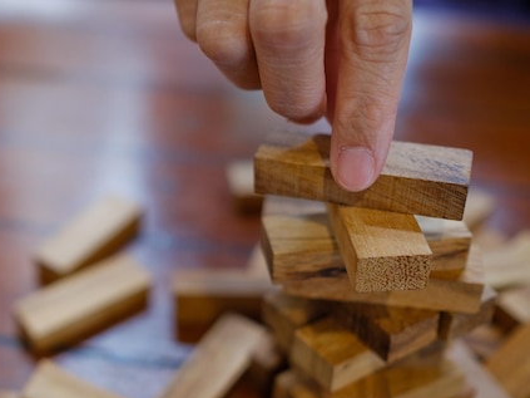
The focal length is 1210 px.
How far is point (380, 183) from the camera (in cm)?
33.5
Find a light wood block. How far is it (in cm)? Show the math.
Pixel: (390, 190)
Endpoints: (254, 170), (467, 185)
Size in the image = sqrt((467 - 254)^2 + (185 - 170)^2) = 214 px
Real size: about 6.0 cm
Distance = focal length * real size / size in the image = 1210 * 6.0 / 214 = 33.9 cm
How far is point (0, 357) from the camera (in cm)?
43.9
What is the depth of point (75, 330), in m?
0.443
